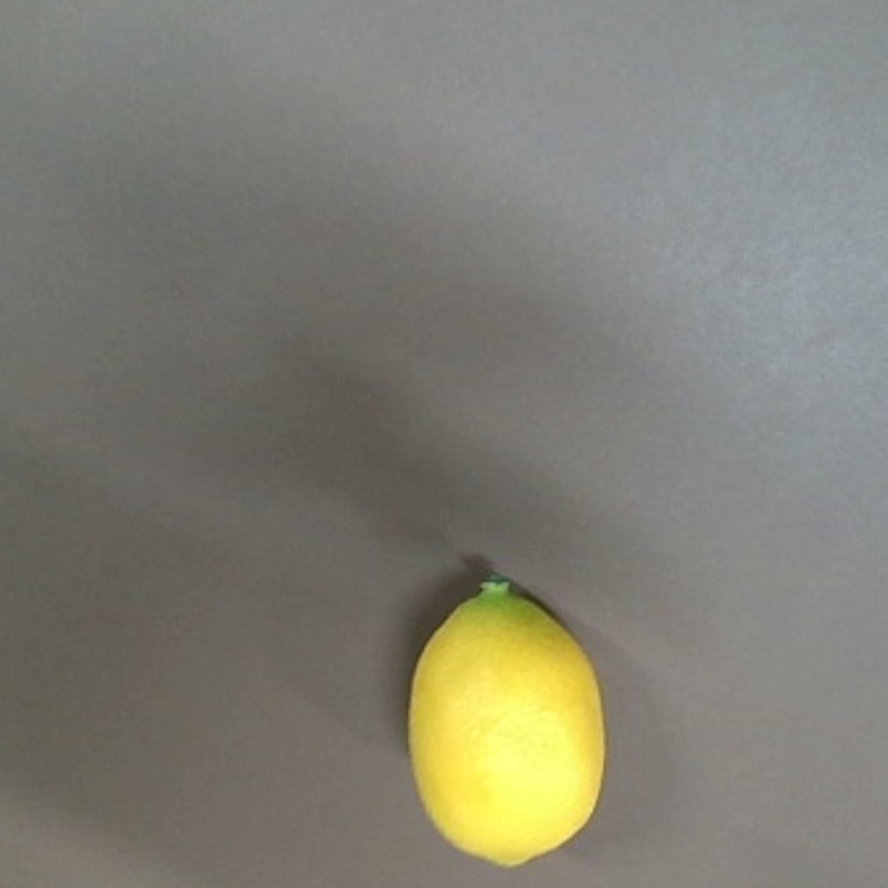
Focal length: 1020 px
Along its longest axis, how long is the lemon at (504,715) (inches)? around 3.5 in
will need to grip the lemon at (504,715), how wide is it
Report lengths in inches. around 2.3 in
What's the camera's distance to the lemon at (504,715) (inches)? around 11.7 in
